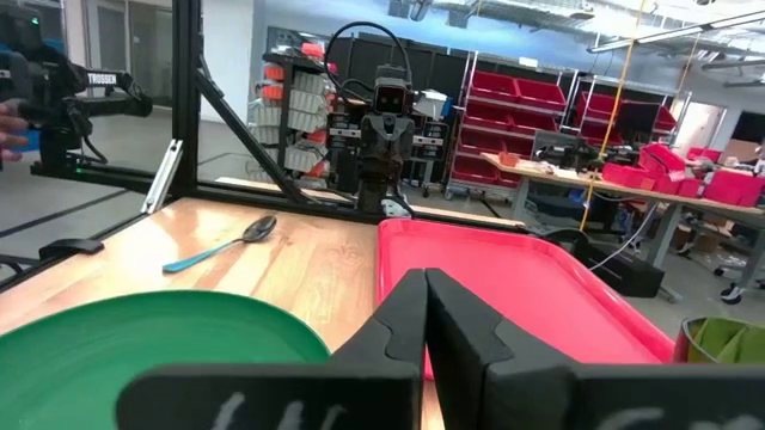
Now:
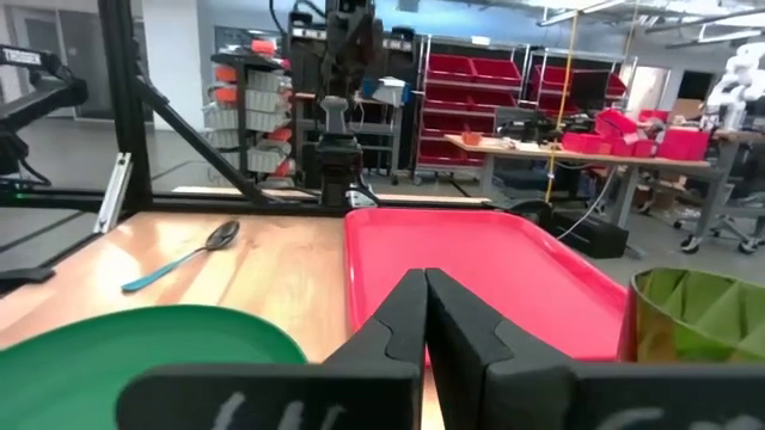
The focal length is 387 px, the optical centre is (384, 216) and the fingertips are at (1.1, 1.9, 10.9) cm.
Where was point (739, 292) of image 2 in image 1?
out of view
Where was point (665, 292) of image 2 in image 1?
[718, 342]
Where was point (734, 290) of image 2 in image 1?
out of view
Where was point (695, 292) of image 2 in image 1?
[750, 347]
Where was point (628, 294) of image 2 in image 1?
[677, 339]
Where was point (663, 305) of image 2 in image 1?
[717, 356]
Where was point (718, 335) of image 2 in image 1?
out of view
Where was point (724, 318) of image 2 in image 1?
out of view
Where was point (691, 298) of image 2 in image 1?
[746, 353]
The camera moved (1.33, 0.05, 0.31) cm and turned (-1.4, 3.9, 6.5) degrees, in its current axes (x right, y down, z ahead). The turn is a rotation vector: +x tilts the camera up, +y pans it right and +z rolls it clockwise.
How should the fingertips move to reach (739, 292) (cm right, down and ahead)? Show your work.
In image 1: out of view, so can't triangulate
Estimated depth ≈ 21.0 cm
Right of the camera ≈ 19.5 cm
Down from the camera ≈ 4.2 cm
From the fingertips = (right, down, depth) − fingertips = (19.5, 4.2, 21.0) − (1.1, 1.9, 10.9) = (18.4, 2.3, 10.1) cm
Would closing now pinch that exact spot? no
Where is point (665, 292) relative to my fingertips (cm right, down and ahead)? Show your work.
In image 1: (718, 342)
Lens distortion: small, but the parallax is too slight for a reliable depth
Estimated depth ≈ 22.9 cm
Right of the camera ≈ 16.8 cm
Down from the camera ≈ 4.5 cm
From the fingertips = (right, down, depth) − fingertips = (16.8, 4.5, 22.9) − (1.1, 1.9, 10.9) = (15.7, 2.6, 12.0) cm
Would closing now pinch that exact spot? no
